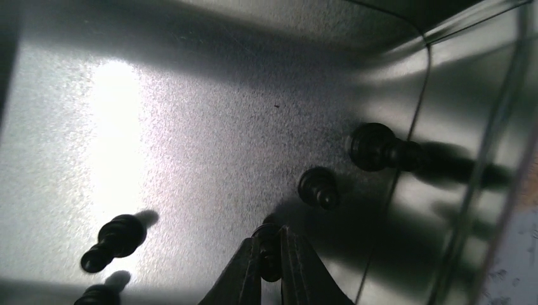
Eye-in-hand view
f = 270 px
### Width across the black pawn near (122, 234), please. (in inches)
approx. 0.5in

